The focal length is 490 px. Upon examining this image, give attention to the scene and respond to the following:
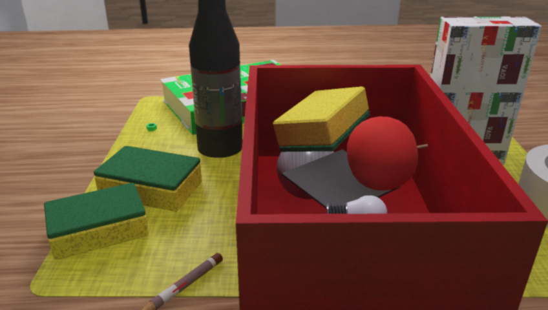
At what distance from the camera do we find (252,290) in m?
0.34

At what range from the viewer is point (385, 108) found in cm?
59.4

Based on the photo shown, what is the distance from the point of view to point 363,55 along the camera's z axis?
38.86 inches

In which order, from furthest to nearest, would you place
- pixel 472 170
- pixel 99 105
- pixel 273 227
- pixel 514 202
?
1. pixel 99 105
2. pixel 472 170
3. pixel 514 202
4. pixel 273 227

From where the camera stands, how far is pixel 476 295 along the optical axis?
1.142ft

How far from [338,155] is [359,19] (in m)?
2.24

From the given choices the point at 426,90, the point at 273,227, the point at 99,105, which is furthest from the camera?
the point at 99,105

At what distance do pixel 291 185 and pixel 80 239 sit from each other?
0.21m

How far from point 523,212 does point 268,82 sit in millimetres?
325

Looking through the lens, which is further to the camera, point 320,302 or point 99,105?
point 99,105

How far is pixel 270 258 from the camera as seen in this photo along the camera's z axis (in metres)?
0.33

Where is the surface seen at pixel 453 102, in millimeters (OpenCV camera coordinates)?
(208, -61, 570)

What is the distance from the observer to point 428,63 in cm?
94.7

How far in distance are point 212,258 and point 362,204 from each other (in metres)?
0.15

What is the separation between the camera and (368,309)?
0.35 meters

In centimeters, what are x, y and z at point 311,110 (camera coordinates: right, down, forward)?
(3.8, -4.4, 49.6)

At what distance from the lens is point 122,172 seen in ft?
1.75

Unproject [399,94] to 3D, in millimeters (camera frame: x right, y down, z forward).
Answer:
(149, -72, 586)

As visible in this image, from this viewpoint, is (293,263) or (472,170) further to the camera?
(472,170)

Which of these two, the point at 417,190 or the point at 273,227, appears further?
the point at 417,190

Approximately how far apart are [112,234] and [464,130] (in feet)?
1.10

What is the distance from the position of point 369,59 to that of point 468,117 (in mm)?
417

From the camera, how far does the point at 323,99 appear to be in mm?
522
